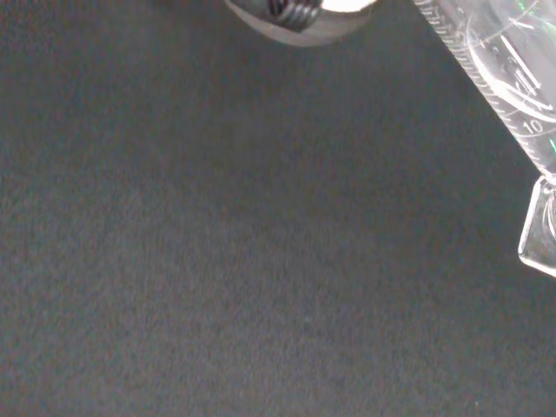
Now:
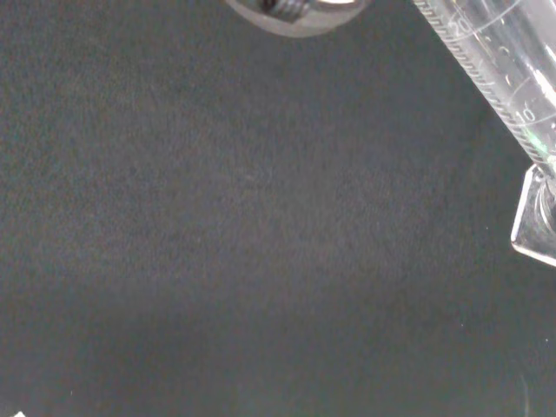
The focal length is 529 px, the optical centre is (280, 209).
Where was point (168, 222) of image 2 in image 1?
[209, 366]
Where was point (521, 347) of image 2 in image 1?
out of view
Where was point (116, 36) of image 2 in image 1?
[181, 152]
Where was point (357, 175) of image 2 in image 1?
[446, 332]
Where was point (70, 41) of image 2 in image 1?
[136, 155]
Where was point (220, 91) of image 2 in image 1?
[282, 215]
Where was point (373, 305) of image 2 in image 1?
out of view
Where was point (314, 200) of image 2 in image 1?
[389, 359]
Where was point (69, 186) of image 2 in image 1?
[108, 309]
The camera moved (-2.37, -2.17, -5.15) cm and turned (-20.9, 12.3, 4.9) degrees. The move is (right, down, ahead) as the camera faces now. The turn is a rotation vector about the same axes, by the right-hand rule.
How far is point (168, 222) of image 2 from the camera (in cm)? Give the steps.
Same point in image 1: (209, 366)
Lens distortion: small
Without the rotation = (209, 366) rotated by (20.9, -12.3, -4.9) degrees = (98, 181)
Parallax in x = 98 - 168 = -70 px
Pixels from centre = 98 - 280 = -182 px
Depth = (focal length * move right - pixels from centre * move ahead) / parallax = (529 * (-2.37) - (-182) * (-5.15)) / (-70) = (-1253.73 - 937.3) / (-70) = -2191.03 / (-70) = 31.3 cm
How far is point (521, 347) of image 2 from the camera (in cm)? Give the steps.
Same point in image 1: out of view, so can't triangulate
Depth by eye: about 39.0 cm
